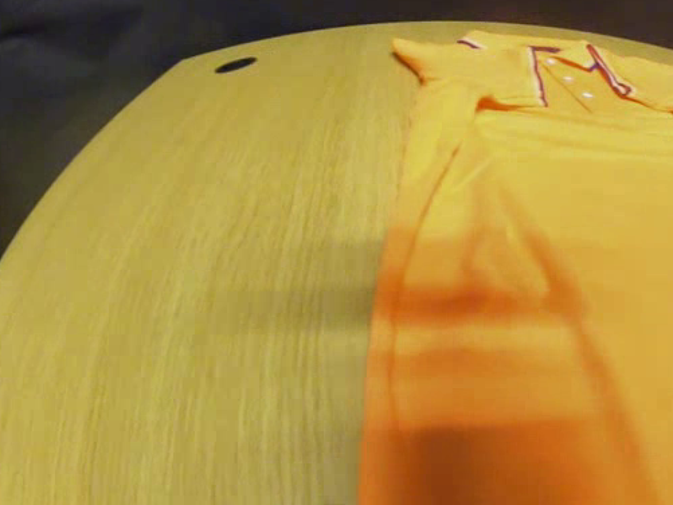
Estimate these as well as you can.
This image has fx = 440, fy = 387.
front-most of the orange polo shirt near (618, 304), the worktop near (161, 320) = The orange polo shirt.
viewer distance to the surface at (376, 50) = 46.7 cm.
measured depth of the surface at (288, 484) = 13.3 cm.
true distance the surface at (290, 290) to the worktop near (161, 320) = 7.0 cm.
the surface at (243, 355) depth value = 17.9 cm.
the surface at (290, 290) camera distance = 20.0 cm.
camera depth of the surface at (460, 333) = 16.5 cm.
